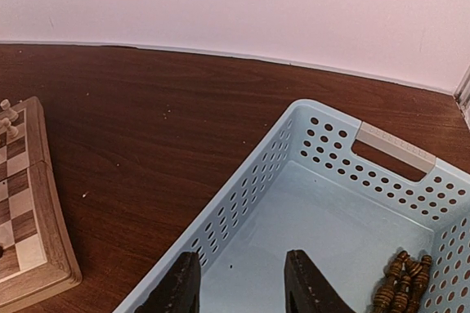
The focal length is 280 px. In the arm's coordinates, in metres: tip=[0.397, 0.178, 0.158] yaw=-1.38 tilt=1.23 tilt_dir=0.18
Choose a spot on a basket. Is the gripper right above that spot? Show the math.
Basket: pixel (304, 194)
Where the gripper would land: (242, 309)
Gap right in the image ≈ 0.065 m
Gap up in the image ≈ 0.113 m
Image right, in the arm's axes = (cos(yaw), sin(yaw)) = (cos(-1.38), sin(-1.38)) = (0.190, -0.982)
Image up, in the arm's axes = (-sin(yaw), cos(yaw)) = (0.982, 0.190)
Move = gap right · image right + gap up · image up = 0.065 · (0.190, -0.982) + 0.113 · (0.982, 0.190) = (0.123, -0.042) m
Target = tip + move = (0.397, 0.178) + (0.123, -0.042) = (0.520, 0.136) m
Length of the move = √(0.123² + (-0.042)²) = 0.130 m
Lined up (within 0.02 m)? 0.130 ≥ 0.02, so no
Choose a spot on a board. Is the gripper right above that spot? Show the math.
Board: pixel (14, 180)
Where the gripper would land: (242, 309)
Gap right in the image ≈ -0.260 m
Gap up in the image ≈ 0.096 m
Image right, in the arm's axes = (cos(yaw), sin(yaw)) = (cos(-1.38), sin(-1.38)) = (0.190, -0.982)
Image up, in the arm's axes = (-sin(yaw), cos(yaw)) = (0.982, 0.190)
Move = gap right · image right + gap up · image up = -0.260 · (0.190, -0.982) + 0.096 · (0.982, 0.190) = (0.045, 0.274) m
Target = tip + move = (0.397, 0.178) + (0.045, 0.274) = (0.442, 0.452) m
Length of the move = √(0.045² + 0.274²) = 0.278 m
Lined up (within 0.02 m)? 0.278 ≥ 0.02, so no
